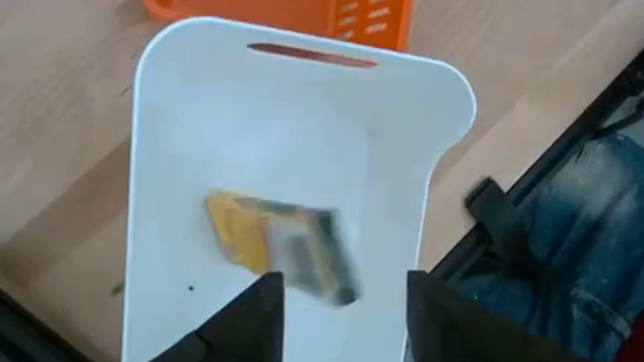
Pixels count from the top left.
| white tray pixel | (178, 156) |
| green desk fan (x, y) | Can't see any green desk fan |
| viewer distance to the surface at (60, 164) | 0.216 metres |
